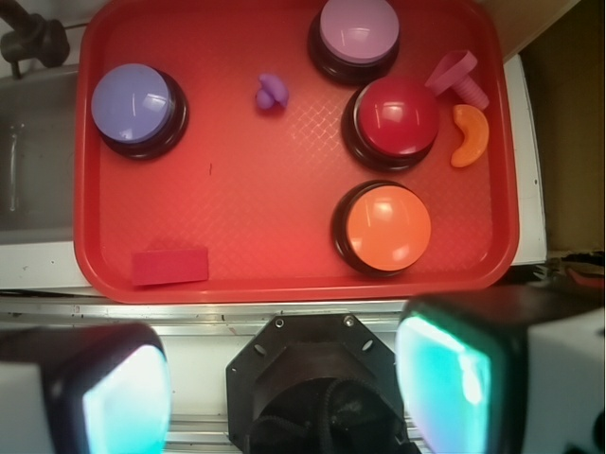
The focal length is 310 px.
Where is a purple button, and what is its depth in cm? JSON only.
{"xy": [358, 28], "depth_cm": 26.3}
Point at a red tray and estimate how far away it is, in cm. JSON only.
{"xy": [249, 188], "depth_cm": 28.6}
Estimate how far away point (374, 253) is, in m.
0.257
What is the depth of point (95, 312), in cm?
27.8
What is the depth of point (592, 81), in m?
0.248
